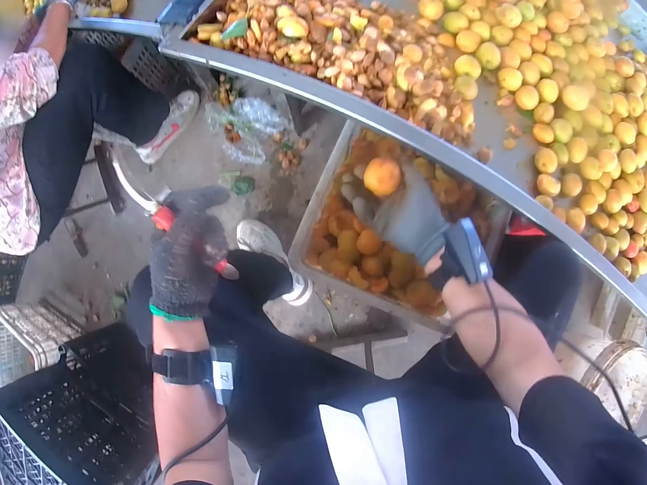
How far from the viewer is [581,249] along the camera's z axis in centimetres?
36.5

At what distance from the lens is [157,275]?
10.88 inches

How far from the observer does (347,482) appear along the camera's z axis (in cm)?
16.3

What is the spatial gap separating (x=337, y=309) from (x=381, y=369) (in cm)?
20.7

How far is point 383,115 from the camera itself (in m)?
0.37

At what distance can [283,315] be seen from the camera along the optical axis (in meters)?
0.83

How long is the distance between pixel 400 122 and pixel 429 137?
41mm

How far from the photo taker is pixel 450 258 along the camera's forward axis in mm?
342

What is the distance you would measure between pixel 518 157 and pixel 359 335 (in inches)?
23.46

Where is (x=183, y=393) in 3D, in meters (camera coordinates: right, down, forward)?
(-0.152, 0.161, 0.288)

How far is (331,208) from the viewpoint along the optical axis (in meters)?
0.61

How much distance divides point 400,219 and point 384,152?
10.59 inches

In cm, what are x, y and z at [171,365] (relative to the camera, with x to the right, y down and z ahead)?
(-15.7, 12.5, 28.1)

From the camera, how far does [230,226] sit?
0.85m

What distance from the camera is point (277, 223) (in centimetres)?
85.0

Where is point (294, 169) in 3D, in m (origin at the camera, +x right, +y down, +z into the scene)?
(-0.080, -0.201, 0.849)

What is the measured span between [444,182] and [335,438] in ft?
1.74
